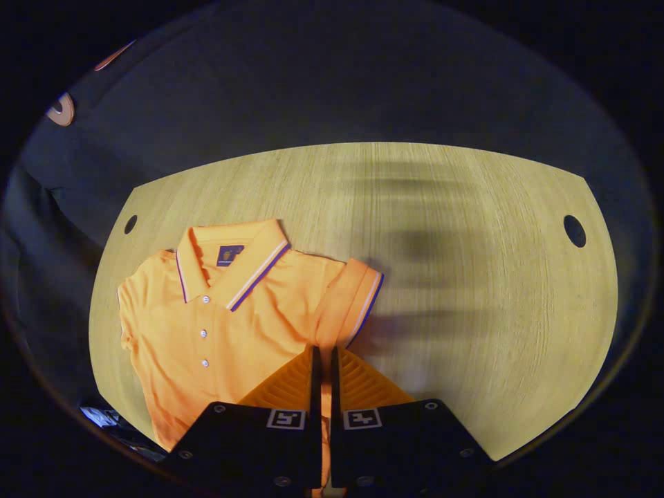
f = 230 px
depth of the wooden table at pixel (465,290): 7.2 inches
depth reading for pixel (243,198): 11.6 inches
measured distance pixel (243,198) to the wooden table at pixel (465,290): 12.0 inches
